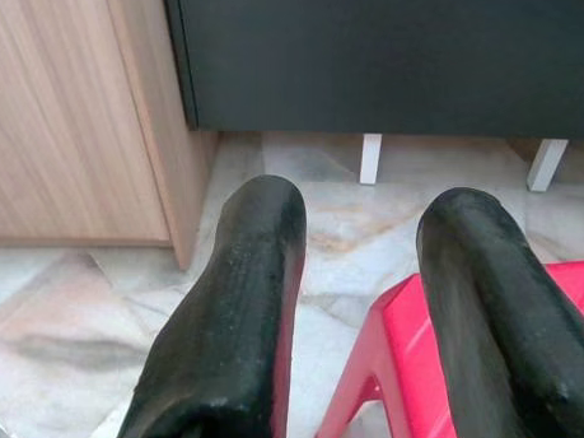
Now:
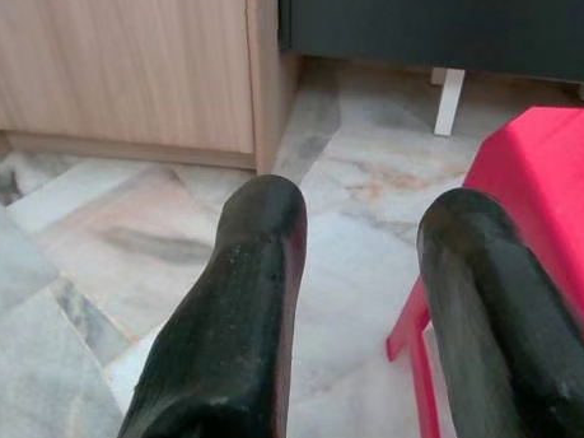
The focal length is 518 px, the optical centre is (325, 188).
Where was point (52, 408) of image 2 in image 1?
out of view
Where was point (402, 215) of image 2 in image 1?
[328, 286]
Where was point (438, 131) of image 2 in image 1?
[363, 180]
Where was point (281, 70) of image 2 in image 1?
[193, 143]
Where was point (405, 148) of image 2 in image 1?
[330, 203]
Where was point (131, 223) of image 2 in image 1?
[46, 327]
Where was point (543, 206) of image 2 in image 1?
[416, 430]
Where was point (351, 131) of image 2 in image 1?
hidden
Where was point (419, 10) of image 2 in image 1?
[326, 84]
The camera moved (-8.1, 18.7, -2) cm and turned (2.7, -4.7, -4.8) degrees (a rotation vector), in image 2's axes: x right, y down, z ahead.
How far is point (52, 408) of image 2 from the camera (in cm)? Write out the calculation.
In image 1: out of view, so can't triangulate
Depth by eye ≈ 69.8 cm
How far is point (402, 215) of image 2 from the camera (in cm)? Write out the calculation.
In image 1: (328, 286)
Lens distortion: small
Without the rotation = (328, 286) rotated by (-2.7, 4.7, 4.8) degrees = (361, 314)
Disparity in y = 314 - 215 = 99 px
Pixels from centre = 314 - 188 = 126 px
Depth = (focal length · move down - pixels from centre · move ahead) / disparity = (518 · 18.7 - 126 · (-2)) / 99 = (9686.6 - (-252)) / 99 = 9938.6 / 99 = 100.4 cm
